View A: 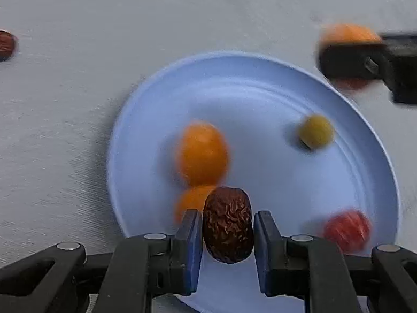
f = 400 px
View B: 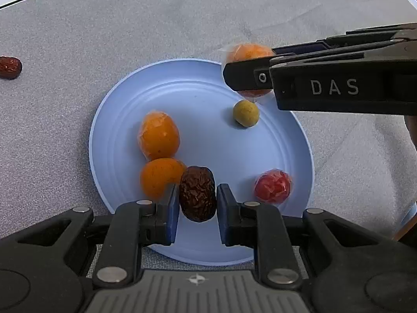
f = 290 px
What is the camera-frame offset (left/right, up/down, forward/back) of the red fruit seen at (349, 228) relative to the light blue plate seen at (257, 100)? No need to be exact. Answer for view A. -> Right: 0.05 m / down: 0.08 m / back: 0.06 m.
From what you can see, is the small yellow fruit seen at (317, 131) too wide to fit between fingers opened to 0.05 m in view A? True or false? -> False.
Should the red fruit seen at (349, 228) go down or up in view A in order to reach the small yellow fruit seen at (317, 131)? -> Up.
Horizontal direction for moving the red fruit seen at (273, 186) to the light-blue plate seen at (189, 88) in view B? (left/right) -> Left.
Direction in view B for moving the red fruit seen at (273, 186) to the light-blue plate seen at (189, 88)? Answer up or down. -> Up.
